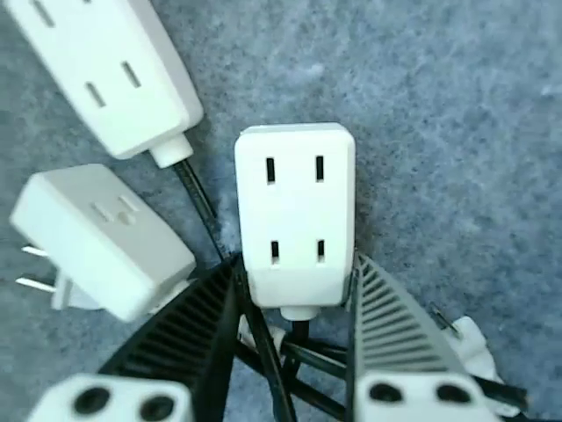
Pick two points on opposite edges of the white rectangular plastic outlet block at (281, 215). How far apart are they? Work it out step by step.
Physical size: about 3.1 cm
Opposite edges: (240, 217), (354, 214)
Apparent size = sqrt((354 - 240)^2 + (217 - 214)^2) = 114 px
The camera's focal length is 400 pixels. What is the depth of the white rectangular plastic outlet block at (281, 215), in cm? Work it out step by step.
Depth = focal length * physical size / apparent size = 400 * 3.1 / 114 = 10.9 cm
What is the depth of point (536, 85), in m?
0.113
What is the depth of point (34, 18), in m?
0.105
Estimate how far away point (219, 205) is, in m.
0.138
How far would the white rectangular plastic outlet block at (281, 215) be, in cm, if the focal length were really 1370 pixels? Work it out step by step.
Depth = focal length * physical size / apparent size = 1370 * 3.1 / 114 = 37.3 cm
